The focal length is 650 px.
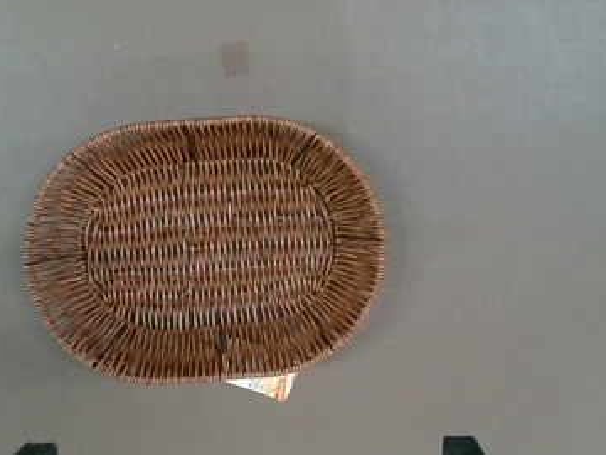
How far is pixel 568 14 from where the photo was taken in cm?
56.3

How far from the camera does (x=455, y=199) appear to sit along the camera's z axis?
586mm

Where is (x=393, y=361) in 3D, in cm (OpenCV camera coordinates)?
(8.3, 12.3, 60.5)

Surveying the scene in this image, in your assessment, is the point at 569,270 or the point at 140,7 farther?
the point at 569,270

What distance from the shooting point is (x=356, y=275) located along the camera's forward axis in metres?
0.566

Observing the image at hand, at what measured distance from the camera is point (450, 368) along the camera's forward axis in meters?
0.608

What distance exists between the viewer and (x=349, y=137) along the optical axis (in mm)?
573

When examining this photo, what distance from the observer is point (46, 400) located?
59.5 centimetres

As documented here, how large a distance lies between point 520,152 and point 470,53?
0.325 ft

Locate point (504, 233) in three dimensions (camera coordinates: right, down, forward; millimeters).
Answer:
(181, 5, 591)

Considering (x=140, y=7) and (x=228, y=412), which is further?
(x=228, y=412)

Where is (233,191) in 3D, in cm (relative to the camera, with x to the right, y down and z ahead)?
(-6.1, -3.2, 56.8)

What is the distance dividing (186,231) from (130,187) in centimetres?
6.1

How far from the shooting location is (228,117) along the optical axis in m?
0.550

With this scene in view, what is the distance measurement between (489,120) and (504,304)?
167 millimetres

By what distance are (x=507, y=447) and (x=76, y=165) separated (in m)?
0.471

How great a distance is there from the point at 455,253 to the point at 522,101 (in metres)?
0.146

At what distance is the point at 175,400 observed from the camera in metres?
0.598

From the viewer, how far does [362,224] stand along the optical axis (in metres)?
0.556

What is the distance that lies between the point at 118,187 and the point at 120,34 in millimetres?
131
